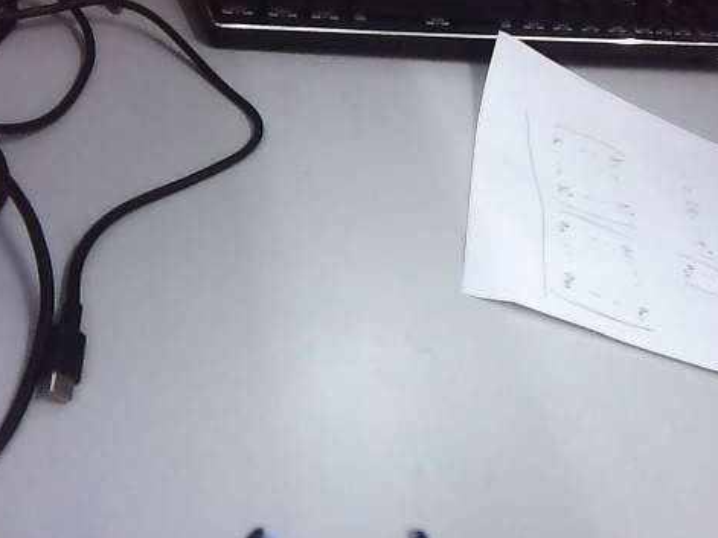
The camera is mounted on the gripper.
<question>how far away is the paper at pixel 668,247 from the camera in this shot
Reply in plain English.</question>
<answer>The camera is 35.0 cm from the paper at pixel 668,247.</answer>
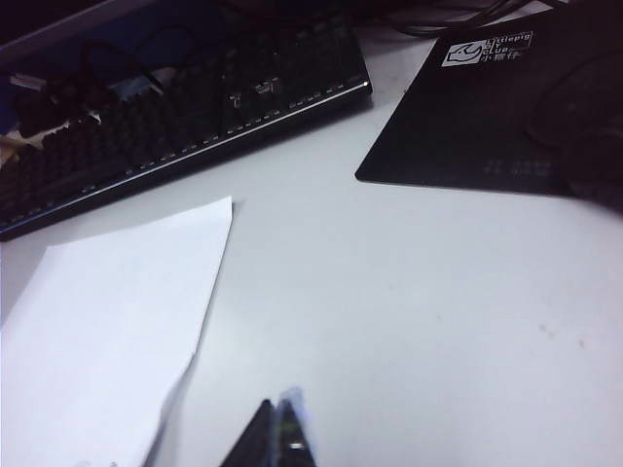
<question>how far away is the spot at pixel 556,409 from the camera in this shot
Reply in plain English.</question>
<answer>The camera is 19.1 cm from the spot at pixel 556,409.</answer>
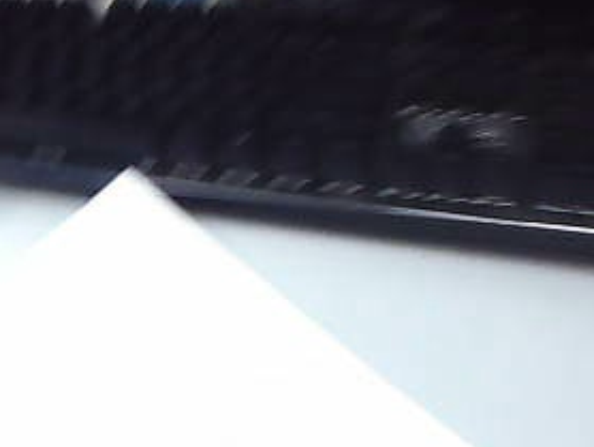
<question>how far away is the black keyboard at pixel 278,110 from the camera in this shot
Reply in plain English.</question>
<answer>The camera is 44.3 cm from the black keyboard at pixel 278,110.</answer>
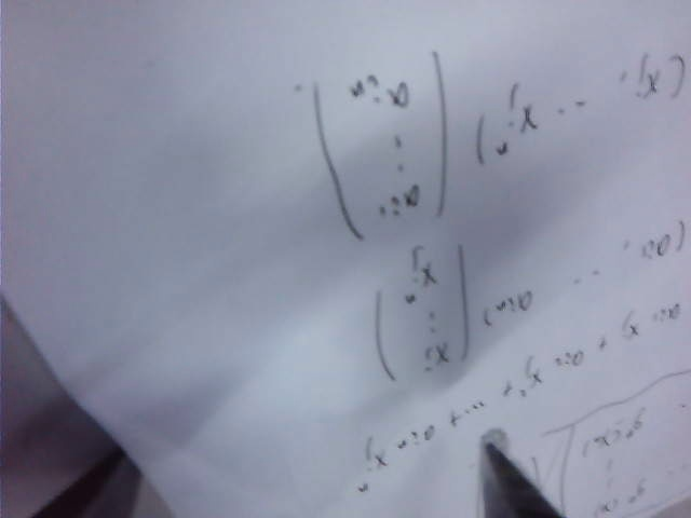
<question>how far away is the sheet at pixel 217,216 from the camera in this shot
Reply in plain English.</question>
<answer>The camera is 8.1 cm from the sheet at pixel 217,216.</answer>
